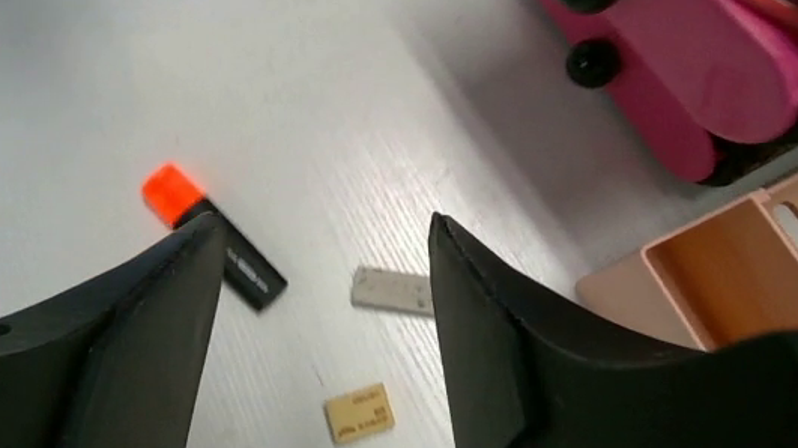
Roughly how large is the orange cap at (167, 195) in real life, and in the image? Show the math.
Physical size ~ 2.7 cm
Endpoints: (153, 210), (186, 177)
Size in the image = sqrt((186 - 153)**2 + (210 - 177)**2) = 47 px
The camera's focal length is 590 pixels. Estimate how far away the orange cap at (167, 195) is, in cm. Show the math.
Depth = focal length * physical size / size in the image = 590 * 2.7 / 47 = 33.9 cm
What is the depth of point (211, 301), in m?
0.140
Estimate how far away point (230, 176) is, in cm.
36.9
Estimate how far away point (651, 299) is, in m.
0.264
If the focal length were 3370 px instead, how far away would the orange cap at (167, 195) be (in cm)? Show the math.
Depth = focal length * physical size / size in the image = 3370 * 2.7 / 47 = 193.6 cm
